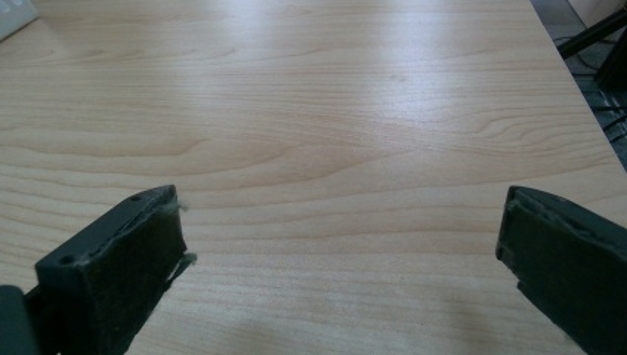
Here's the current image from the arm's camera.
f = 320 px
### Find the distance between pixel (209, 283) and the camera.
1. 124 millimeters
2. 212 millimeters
1

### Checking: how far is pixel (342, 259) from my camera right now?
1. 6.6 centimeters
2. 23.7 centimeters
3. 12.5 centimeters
3

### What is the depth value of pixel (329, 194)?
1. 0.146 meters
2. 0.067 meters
1

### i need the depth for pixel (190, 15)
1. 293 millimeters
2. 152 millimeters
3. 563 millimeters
1

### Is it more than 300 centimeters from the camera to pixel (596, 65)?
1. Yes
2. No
2

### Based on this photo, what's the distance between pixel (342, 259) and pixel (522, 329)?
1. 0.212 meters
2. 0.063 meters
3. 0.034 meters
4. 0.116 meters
2

